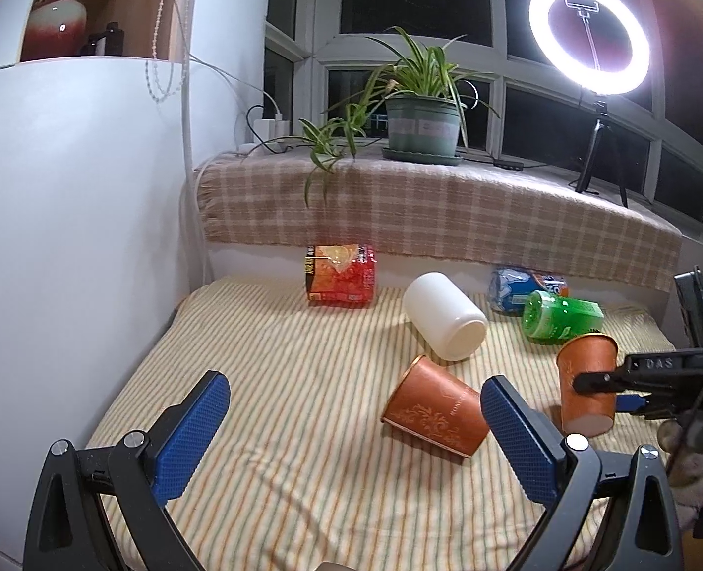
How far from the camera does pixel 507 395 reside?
0.087 meters

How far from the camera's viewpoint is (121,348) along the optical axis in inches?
13.21

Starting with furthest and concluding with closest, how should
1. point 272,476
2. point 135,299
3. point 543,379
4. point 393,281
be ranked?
1. point 393,281
2. point 135,299
3. point 543,379
4. point 272,476

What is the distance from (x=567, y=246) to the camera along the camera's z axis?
0.403 metres

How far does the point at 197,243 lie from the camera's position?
1.618 feet

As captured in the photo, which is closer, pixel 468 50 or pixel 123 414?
pixel 123 414

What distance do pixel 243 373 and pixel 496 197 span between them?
1.333 feet

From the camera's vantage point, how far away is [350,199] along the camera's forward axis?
0.433 m

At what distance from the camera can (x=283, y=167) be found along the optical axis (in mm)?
427

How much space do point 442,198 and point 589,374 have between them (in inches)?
11.91

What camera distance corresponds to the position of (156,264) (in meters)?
0.407

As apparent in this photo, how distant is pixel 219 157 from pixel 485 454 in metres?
0.589

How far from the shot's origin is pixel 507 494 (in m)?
0.187

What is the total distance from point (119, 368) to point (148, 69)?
43.6cm

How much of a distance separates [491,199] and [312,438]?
38.2 centimetres

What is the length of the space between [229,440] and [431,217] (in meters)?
0.381

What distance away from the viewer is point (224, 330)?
381 millimetres

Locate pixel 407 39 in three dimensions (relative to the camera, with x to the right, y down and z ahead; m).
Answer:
(0.095, -0.422, 0.391)

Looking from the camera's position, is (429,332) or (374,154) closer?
(429,332)

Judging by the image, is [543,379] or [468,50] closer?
[543,379]

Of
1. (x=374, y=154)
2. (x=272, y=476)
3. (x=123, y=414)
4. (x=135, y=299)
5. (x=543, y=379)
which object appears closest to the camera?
(x=272, y=476)

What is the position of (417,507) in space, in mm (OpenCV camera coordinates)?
(51, 172, 188)

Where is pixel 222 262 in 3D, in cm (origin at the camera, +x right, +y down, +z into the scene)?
(-23.2, -4.2, 51.5)
